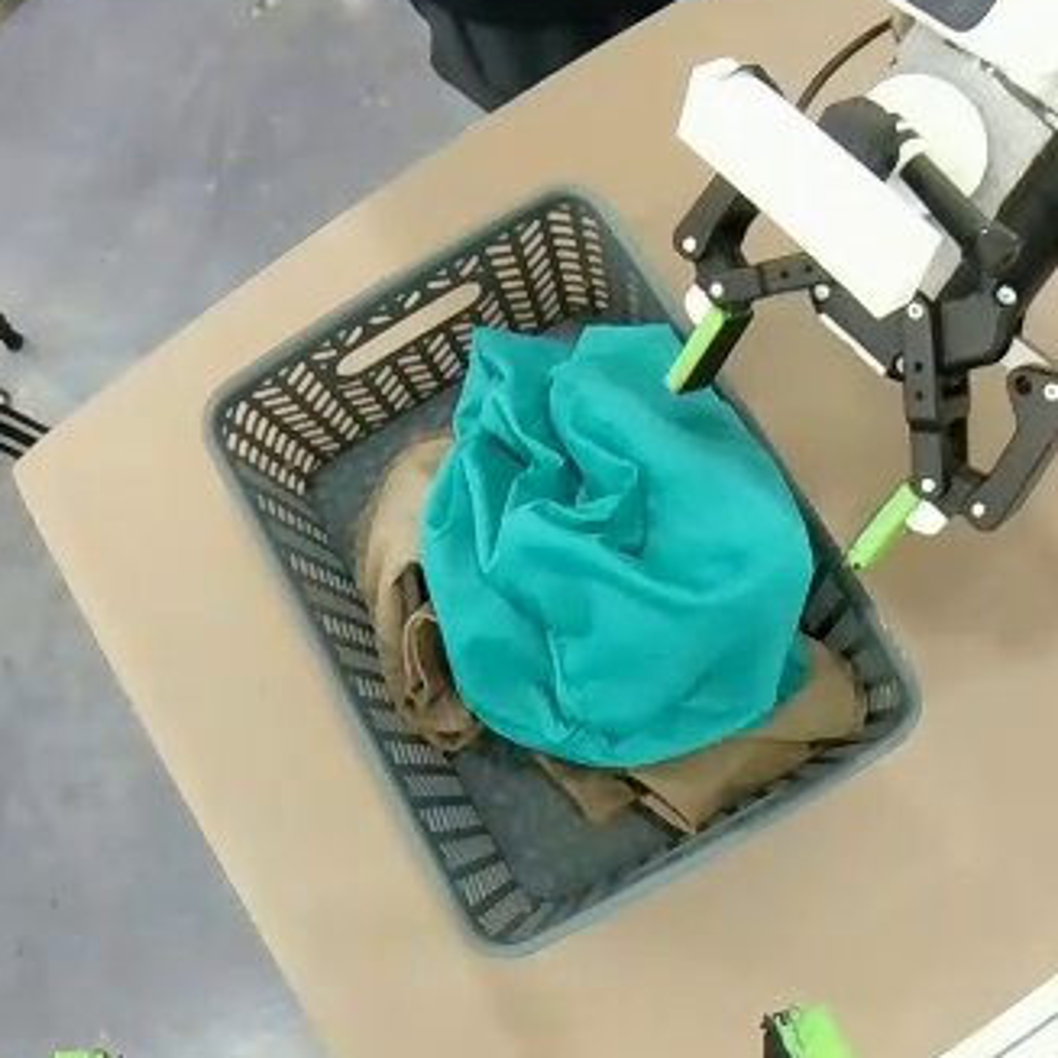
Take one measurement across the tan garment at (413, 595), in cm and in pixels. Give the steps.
Real span ≈ 14.1 cm
Endpoints: (398, 452), (428, 739)
Apparent span = √((428 - 398)² + (739 - 452)²) = 289 px
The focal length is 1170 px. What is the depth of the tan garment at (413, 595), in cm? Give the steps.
Depth = focal length · real span / apparent span = 1170 · 14.1 / 289 = 57.1 cm
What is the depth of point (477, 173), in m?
0.671
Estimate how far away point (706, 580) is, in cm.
41.4
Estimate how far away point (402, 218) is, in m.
0.679
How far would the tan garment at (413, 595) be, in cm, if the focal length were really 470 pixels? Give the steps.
Depth = focal length · real span / apparent span = 470 · 14.1 / 289 = 22.9 cm
